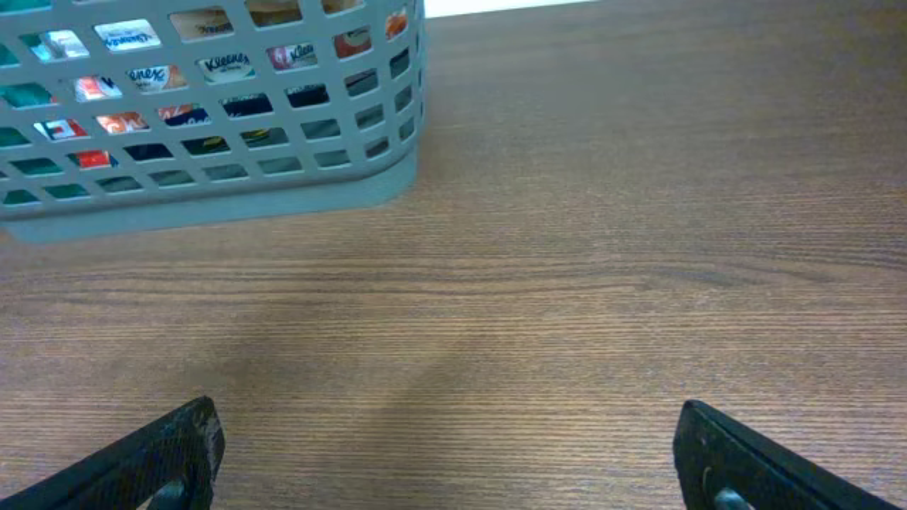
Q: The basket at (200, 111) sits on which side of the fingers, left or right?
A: Left
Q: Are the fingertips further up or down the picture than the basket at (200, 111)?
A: Down
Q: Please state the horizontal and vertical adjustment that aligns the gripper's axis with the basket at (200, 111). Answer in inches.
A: 5.6 inches to the left, then 1.5 inches up
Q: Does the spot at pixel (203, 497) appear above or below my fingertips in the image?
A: Below
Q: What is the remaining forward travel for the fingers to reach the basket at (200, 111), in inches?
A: ~7.8 inches
